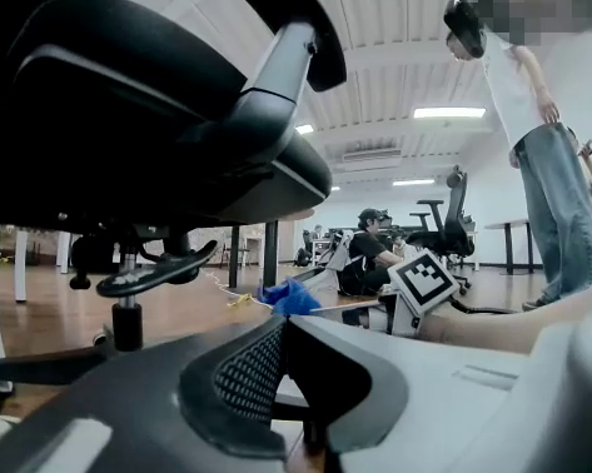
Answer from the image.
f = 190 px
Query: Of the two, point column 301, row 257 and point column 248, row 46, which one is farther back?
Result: point column 301, row 257
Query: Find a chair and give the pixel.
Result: column 133, row 114
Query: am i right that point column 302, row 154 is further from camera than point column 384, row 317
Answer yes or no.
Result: yes
